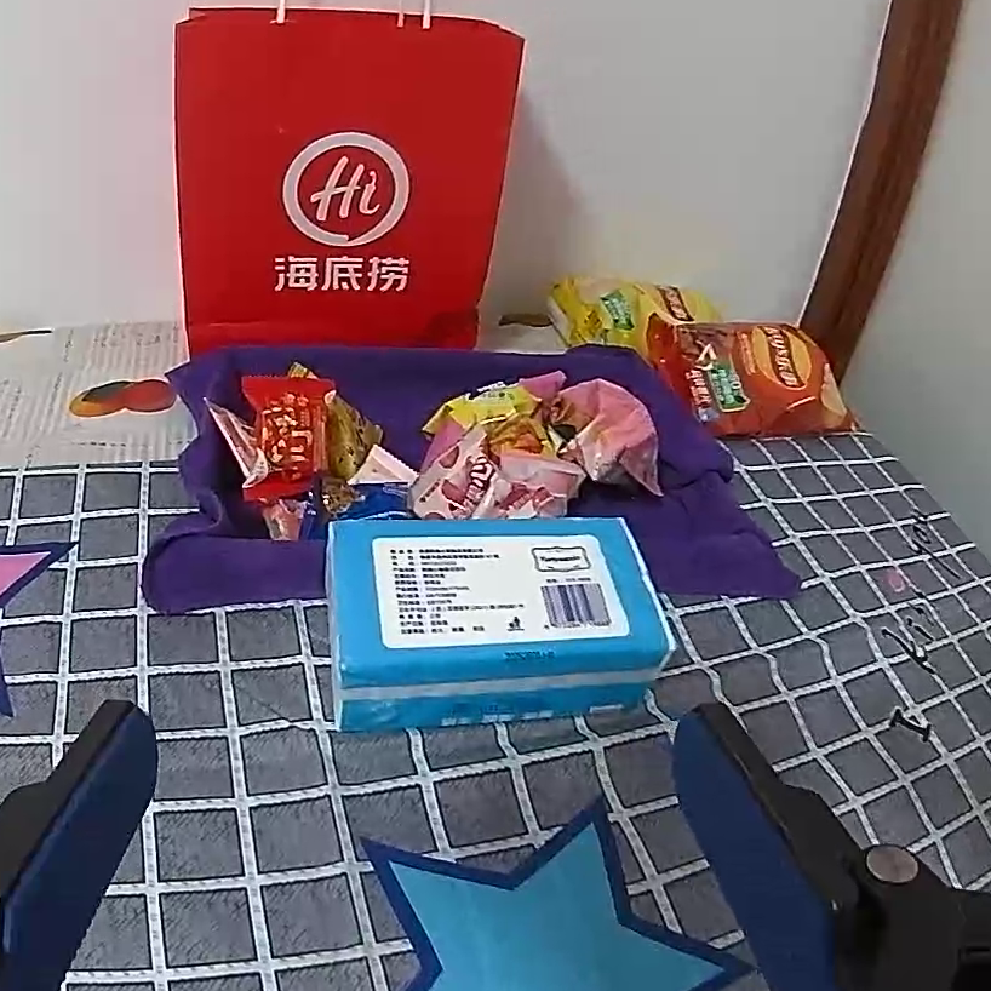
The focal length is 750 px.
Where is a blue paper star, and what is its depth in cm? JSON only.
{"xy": [538, 990], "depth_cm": 25.1}
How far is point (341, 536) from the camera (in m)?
0.357
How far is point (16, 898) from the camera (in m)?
0.065
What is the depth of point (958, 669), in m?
0.397
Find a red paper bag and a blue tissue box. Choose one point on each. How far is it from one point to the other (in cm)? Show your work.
Red paper bag: pixel (343, 142), depth ~ 44.0 cm
Blue tissue box: pixel (538, 618), depth ~ 33.2 cm
Gap across the image ~ 30.5 cm
Depth gap = 44.0 - 33.2 = 10.8 cm
Distance = sqrt(gap across the image**2 + depth gap**2) = sqrt(30.5**2 + 10.8**2) = 32.4 cm
